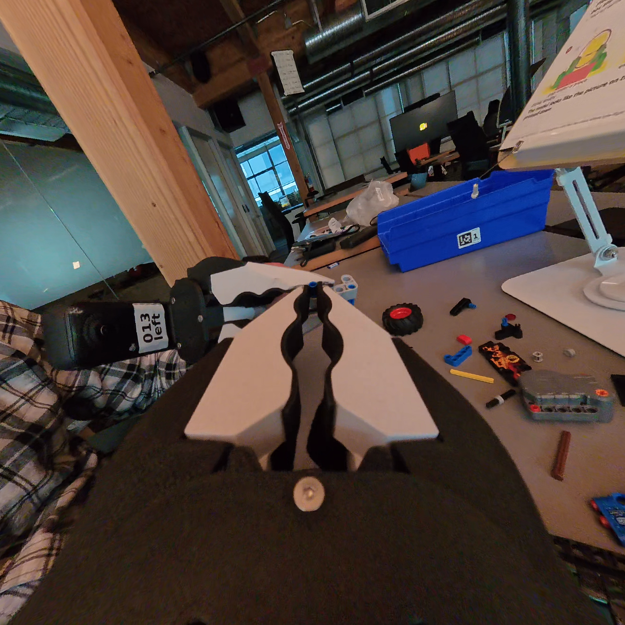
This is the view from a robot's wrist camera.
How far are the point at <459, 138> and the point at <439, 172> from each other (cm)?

I'd say 201.6 cm.

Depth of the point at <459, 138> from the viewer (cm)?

Roughly 230.1 cm from the viewpoint.

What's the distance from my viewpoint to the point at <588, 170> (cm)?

It's 194.0 cm away.

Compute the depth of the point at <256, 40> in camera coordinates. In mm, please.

Its depth is about 4084 mm.

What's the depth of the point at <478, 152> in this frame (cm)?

About 220.5 cm.

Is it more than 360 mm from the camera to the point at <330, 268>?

yep

